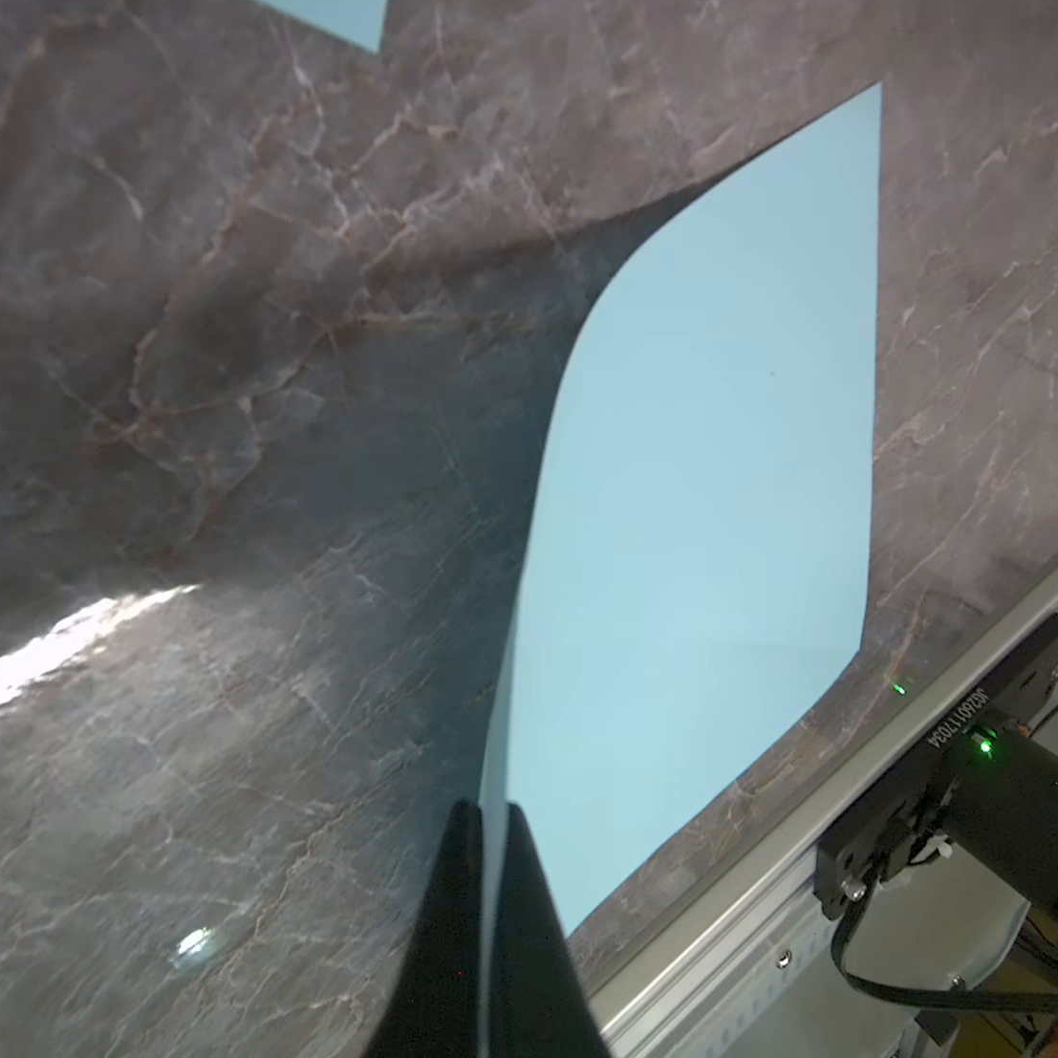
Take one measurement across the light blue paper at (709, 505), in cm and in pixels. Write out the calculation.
Physical size ≈ 21.1 cm
Endpoints: (639, 865), (781, 143)
Size in the image = sqrt((781 - 639)^2 + (865 - 143)^2) = 736 px
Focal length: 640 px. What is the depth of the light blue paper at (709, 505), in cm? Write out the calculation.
Depth = focal length * physical size / size in the image = 640 * 21.1 / 736 = 18.3 cm
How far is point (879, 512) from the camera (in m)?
0.218
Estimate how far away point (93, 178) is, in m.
0.080
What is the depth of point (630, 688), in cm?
17.9
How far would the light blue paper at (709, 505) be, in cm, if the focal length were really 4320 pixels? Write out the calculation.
Depth = focal length * physical size / size in the image = 4320 * 21.1 / 736 = 123.8 cm
